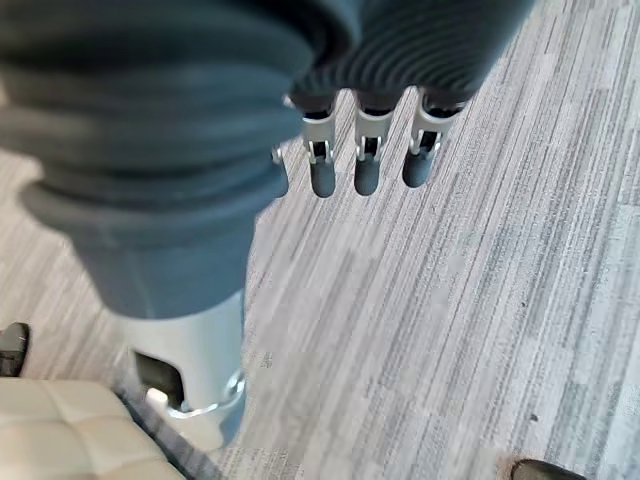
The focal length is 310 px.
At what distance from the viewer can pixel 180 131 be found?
0.140ft

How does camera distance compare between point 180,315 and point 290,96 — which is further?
point 290,96

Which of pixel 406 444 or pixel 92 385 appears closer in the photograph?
pixel 406 444

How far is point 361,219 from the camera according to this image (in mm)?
797

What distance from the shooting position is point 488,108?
72.6 cm

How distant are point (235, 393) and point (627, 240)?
727mm

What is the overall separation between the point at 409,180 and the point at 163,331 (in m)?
0.179

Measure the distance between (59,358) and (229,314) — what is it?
5.355 ft

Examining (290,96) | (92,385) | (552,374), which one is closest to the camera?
(290,96)

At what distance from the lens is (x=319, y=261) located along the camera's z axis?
0.817m

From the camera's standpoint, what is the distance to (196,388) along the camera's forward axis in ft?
0.231

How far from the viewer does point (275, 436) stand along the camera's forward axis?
71.2 centimetres

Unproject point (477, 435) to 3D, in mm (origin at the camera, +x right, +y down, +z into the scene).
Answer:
(292, 306, 537)

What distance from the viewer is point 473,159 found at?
70.5cm

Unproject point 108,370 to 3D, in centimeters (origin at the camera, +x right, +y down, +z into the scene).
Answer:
(-68.4, 39.9, 109.7)

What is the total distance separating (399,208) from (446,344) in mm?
324

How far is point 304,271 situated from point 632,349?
62.6 centimetres

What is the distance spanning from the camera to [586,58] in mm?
658

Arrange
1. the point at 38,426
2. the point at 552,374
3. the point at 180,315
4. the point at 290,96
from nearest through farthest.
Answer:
the point at 180,315 → the point at 290,96 → the point at 552,374 → the point at 38,426

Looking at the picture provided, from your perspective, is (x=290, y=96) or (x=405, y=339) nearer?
(x=290, y=96)

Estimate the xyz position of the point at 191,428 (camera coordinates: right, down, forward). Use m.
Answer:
(-0.028, 0.043, 0.079)

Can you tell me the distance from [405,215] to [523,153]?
262mm

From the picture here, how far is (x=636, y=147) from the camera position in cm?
57.1
